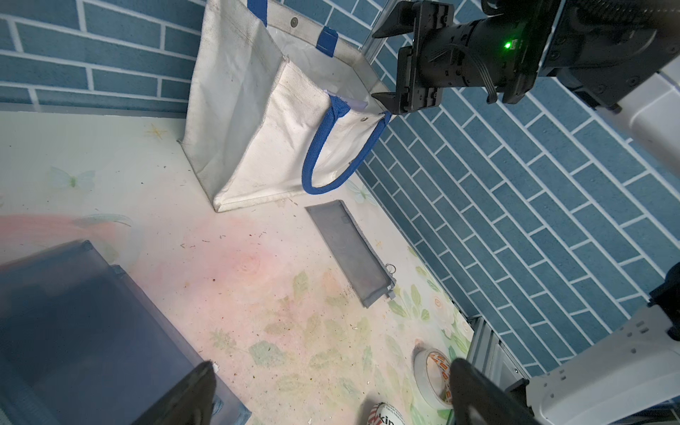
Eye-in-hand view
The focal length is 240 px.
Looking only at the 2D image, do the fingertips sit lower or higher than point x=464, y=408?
Higher

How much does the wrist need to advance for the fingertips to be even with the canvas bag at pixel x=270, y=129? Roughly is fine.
Approx. 27 centimeters

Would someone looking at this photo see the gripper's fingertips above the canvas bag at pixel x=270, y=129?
No

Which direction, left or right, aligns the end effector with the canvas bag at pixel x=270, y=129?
Left

